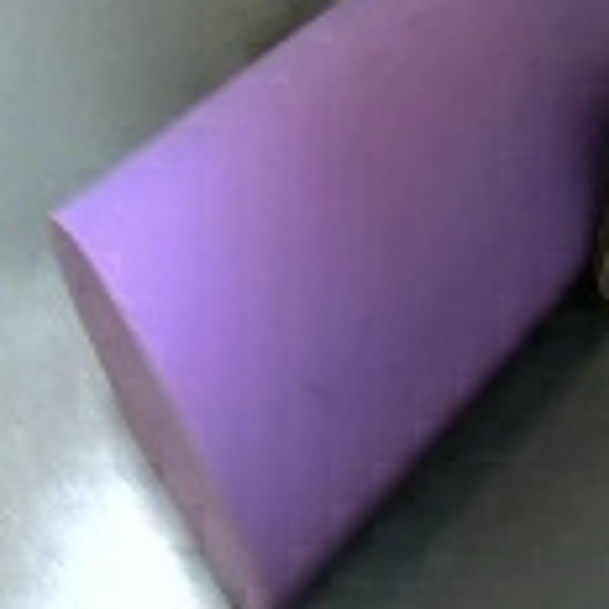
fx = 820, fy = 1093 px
### Find the depth of pixel (527, 81). Answer in a sentence.
The image puts pixel (527, 81) at a depth of 114 millimeters.

### Need depth of pixel (275, 2) from the camera. Answer in a sentence.
The camera sees pixel (275, 2) at a depth of 177 millimeters.

### Which is farther away in this picture, pixel (580, 391) or pixel (244, 548)? Answer in a sentence.
Measured from the camera, the farther of pixel (580, 391) and pixel (244, 548) is pixel (580, 391).

### distance pixel (44, 2) and pixel (580, 391)
Answer in a sentence.
The distance of pixel (44, 2) from pixel (580, 391) is about 124 millimeters.

### Order pixel (44, 2) and pixel (207, 585) by distance to the camera: which is closest? Answer in a sentence.
In the comparison between pixel (44, 2) and pixel (207, 585), the closer to the camera is pixel (207, 585).

